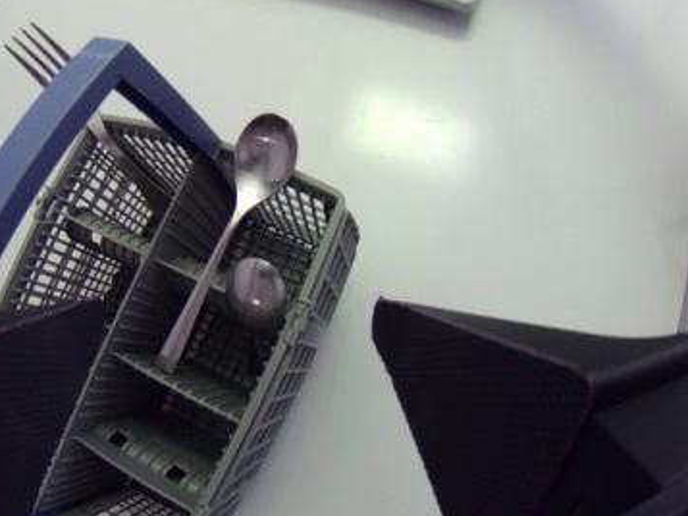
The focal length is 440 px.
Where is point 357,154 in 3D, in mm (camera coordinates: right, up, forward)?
(11, 76, 323)

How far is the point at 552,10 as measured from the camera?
0.35 m

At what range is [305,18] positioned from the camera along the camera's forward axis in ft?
1.16

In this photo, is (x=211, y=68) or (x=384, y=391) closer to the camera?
(x=384, y=391)

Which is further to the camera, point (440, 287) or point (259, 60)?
point (259, 60)

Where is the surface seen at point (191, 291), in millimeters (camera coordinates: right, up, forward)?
(-75, -18, 208)

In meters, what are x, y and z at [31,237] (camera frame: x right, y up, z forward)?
(-0.162, 0.007, 0.187)

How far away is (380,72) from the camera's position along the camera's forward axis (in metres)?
0.34

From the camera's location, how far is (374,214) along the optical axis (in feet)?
1.02

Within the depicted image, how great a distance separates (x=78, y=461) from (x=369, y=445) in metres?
0.18

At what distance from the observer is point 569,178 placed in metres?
0.32

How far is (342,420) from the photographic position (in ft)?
0.92

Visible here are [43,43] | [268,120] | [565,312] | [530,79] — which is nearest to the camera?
[268,120]

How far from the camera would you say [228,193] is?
0.23 m

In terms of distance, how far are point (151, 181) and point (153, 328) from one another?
0.09 meters

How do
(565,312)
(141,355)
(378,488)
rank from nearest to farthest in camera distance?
1. (141,355)
2. (378,488)
3. (565,312)

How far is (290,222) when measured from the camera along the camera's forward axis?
0.26 metres

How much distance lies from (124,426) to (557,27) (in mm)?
476

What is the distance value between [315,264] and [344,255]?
0.154ft

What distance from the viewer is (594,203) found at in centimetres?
31.1

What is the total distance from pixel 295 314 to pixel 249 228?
0.448ft

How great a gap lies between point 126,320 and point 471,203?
9.57 inches
